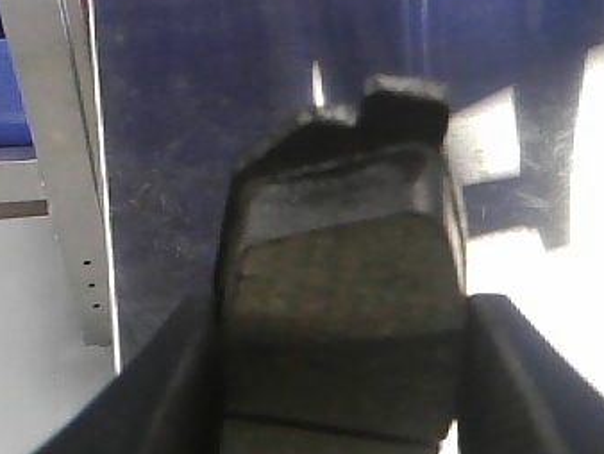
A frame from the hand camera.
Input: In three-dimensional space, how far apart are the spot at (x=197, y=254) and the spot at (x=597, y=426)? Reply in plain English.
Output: 30.6 centimeters or so.
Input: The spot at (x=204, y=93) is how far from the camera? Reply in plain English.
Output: That's 43.5 centimeters.
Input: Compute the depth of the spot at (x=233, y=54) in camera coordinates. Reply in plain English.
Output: It's roughly 45.3 centimeters from the lens.
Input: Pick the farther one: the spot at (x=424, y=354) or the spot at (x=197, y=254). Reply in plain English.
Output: Looks like the spot at (x=197, y=254).
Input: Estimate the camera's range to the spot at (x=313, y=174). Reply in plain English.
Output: 10.6 centimeters or so.
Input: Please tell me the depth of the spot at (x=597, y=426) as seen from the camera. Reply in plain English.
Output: Maybe 8.5 centimeters.
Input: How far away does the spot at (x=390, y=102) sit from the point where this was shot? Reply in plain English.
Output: Maybe 10.4 centimeters.
